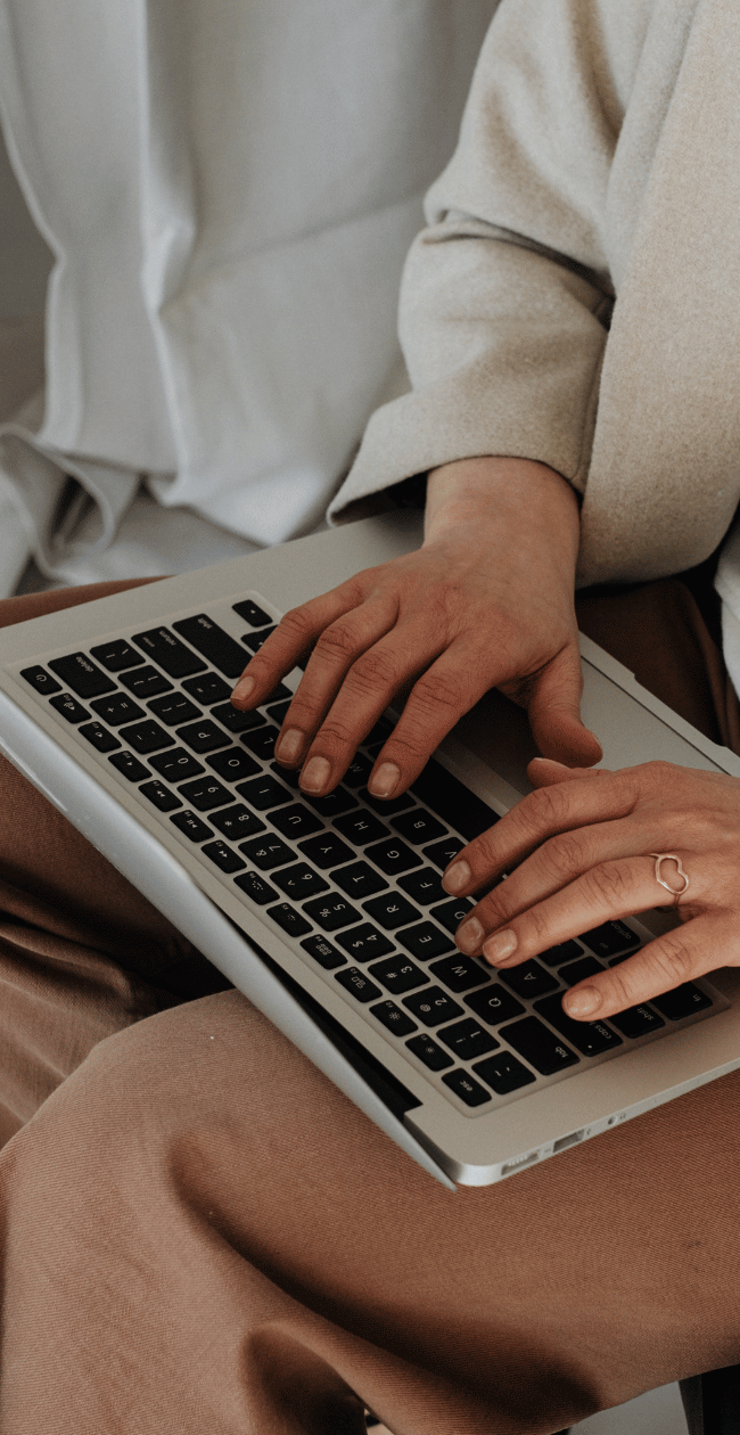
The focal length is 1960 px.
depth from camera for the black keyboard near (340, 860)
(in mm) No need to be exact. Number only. 742
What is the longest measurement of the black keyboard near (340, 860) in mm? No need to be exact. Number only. 255
